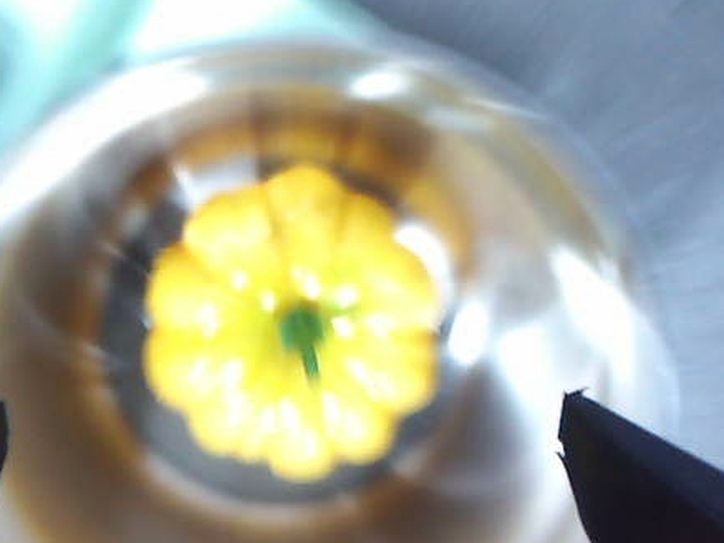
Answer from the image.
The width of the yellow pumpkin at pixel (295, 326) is 7.9cm.
